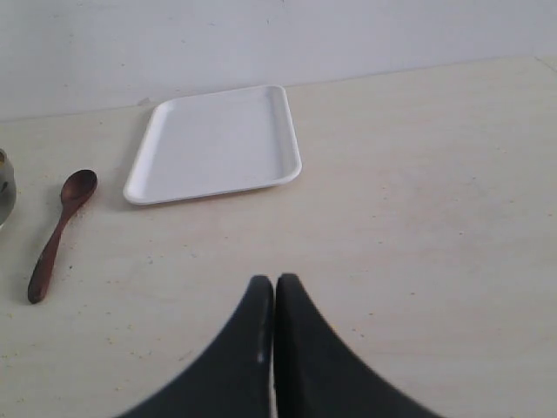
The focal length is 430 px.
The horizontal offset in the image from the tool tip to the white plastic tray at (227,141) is 0.06 m left.
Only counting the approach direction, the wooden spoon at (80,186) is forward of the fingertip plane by 0.36 m.
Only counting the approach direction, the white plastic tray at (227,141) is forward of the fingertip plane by 0.43 m.
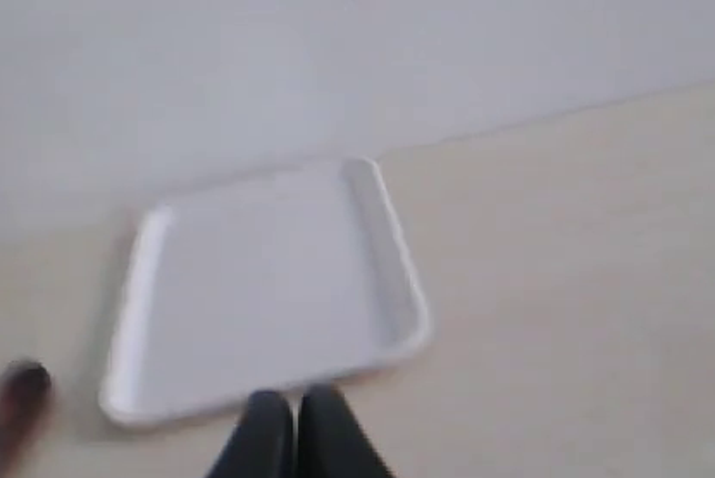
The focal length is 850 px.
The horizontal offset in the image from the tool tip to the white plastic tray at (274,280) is 0.01 m left.
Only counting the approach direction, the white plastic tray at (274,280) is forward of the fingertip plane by 0.42 m.
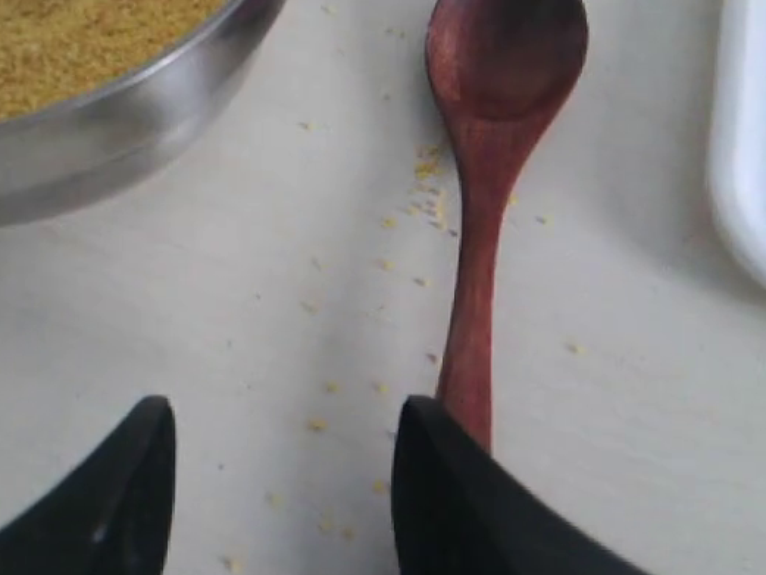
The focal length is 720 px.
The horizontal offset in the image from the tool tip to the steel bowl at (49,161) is 0.04 m left.
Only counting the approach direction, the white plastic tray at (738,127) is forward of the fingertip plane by 0.08 m.
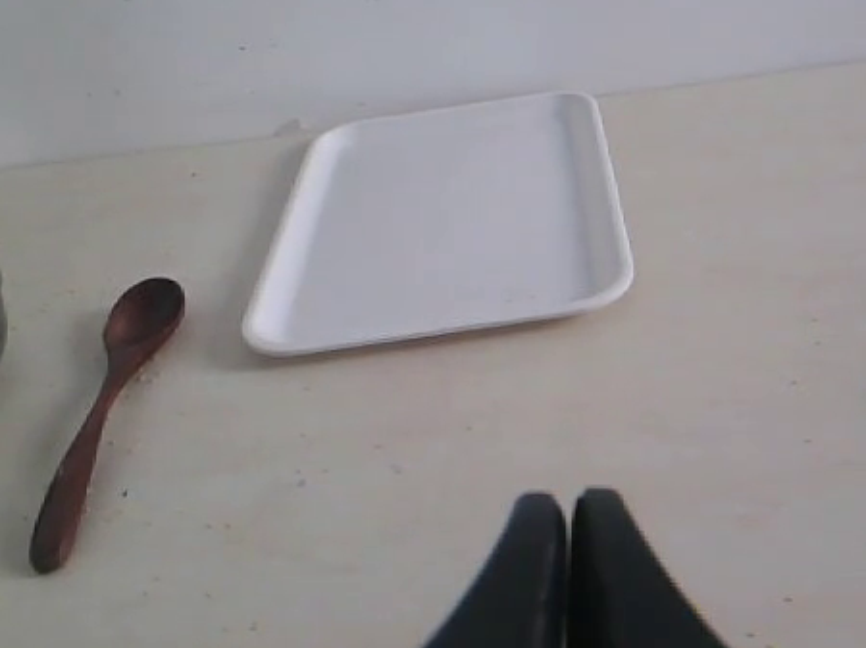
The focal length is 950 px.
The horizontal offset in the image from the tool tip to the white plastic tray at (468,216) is 0.05 m left.
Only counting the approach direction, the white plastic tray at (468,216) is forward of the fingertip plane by 0.43 m.
